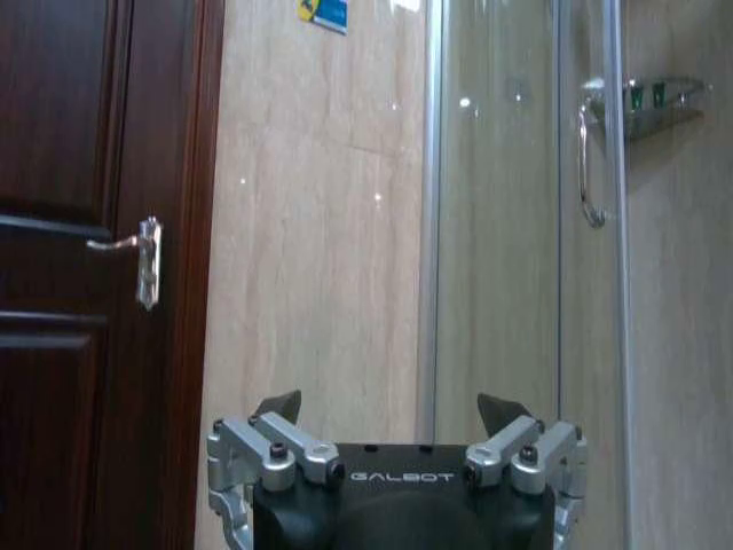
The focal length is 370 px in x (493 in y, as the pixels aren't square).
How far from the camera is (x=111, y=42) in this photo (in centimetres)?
80.5

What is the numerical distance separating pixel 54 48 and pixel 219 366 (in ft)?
1.960

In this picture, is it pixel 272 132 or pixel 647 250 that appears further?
pixel 647 250

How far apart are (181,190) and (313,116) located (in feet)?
1.049

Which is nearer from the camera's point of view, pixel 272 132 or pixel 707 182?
pixel 272 132

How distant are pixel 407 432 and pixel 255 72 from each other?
736mm

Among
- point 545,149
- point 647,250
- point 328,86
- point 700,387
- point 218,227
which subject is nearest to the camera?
point 545,149

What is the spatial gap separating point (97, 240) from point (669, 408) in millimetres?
1641

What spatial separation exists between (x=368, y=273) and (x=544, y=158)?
433 mm

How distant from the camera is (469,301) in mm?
857

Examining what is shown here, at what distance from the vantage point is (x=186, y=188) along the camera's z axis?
29.91 inches

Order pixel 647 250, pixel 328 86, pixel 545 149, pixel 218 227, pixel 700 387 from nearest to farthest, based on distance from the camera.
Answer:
pixel 545 149, pixel 218 227, pixel 328 86, pixel 700 387, pixel 647 250

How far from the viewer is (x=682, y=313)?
1183 mm

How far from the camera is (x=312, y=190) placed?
874 millimetres

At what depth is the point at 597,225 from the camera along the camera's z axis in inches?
23.39

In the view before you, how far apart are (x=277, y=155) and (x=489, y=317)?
0.540m

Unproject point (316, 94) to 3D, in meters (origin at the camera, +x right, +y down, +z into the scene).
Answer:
(-0.128, -0.333, 0.891)

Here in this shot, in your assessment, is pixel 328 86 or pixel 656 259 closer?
pixel 328 86

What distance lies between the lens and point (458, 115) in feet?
3.150

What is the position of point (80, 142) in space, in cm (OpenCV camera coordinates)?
(-60.8, -21.6, 77.8)

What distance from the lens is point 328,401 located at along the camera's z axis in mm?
864

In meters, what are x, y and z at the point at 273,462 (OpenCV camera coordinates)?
(-0.036, 0.051, 0.138)

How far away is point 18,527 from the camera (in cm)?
71.8
